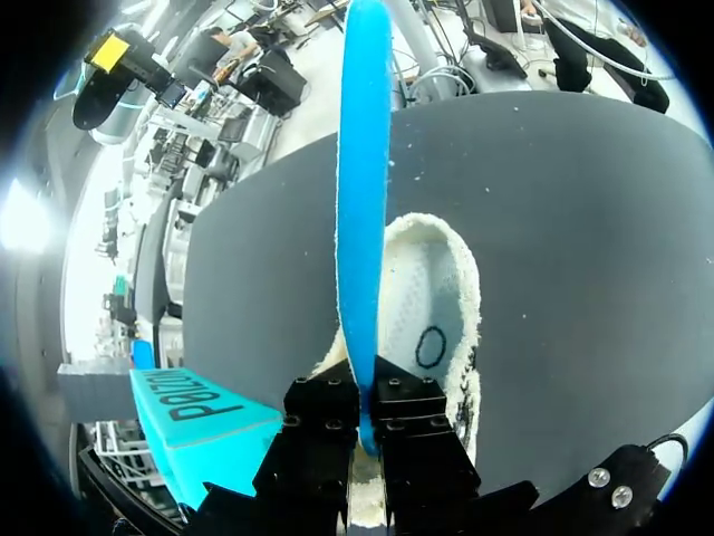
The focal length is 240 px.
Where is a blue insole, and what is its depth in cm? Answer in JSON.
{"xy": [364, 166], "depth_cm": 5.6}
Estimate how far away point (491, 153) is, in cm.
16.8
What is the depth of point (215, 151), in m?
1.651
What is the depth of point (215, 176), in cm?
174.9
